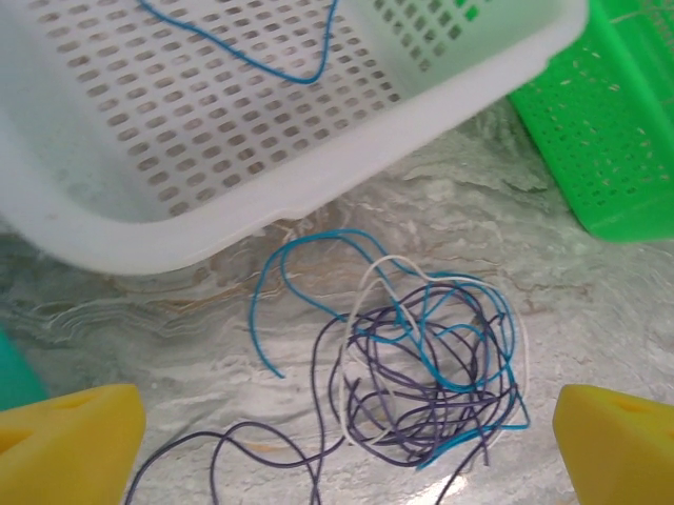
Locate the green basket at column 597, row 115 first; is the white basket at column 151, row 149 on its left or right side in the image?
left
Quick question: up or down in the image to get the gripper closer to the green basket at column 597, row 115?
up
